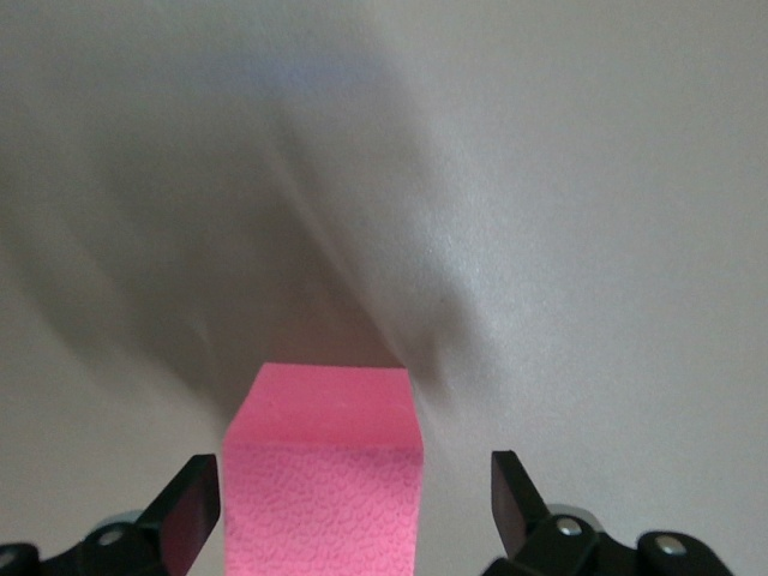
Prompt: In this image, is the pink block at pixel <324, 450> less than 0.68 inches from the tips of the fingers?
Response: No.

